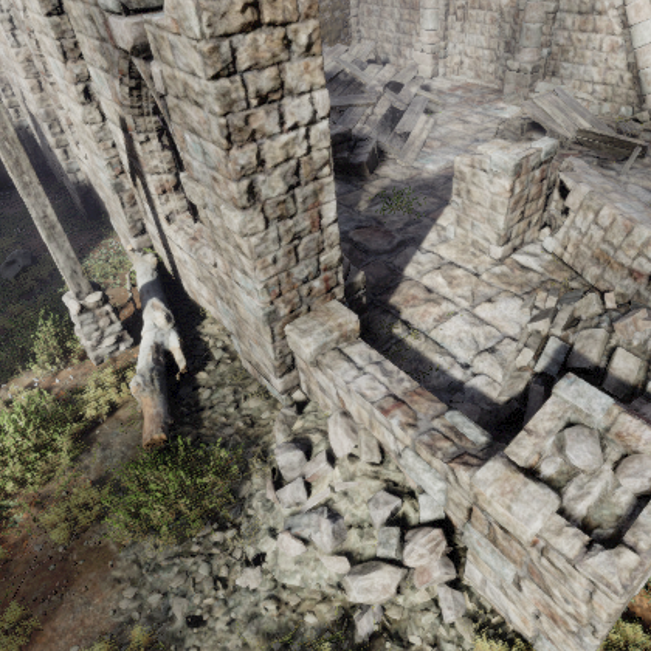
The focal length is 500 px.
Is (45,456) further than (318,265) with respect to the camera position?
Yes

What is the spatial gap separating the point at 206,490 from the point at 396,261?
546 cm

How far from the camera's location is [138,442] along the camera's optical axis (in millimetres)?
7554

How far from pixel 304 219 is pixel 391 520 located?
144 inches

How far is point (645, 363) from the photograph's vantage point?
6.33m

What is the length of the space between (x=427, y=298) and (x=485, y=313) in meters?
1.09

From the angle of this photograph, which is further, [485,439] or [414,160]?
[414,160]

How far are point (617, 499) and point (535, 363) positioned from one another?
139 inches

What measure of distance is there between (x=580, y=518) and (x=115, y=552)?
5.20m

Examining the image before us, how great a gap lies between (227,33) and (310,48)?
36.4 inches

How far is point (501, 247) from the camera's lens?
9.17m

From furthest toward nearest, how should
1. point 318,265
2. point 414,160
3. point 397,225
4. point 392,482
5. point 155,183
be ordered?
1. point 414,160
2. point 397,225
3. point 155,183
4. point 318,265
5. point 392,482

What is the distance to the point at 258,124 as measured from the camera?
510cm

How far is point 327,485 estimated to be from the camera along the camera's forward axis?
236 inches

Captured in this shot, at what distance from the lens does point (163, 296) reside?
9899mm

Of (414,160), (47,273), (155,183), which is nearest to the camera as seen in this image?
(155,183)

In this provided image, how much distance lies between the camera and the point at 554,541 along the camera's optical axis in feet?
12.0

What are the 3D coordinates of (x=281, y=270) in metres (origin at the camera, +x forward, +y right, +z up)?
(6.24, -0.52, 0.70)

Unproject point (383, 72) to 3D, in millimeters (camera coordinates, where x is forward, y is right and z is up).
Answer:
(16758, 2072, 8838)

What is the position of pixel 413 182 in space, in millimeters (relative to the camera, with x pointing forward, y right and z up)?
(12460, 2296, 3710)

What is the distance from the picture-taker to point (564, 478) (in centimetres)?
406

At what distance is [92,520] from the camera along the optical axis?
255 inches

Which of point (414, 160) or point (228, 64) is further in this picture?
point (414, 160)
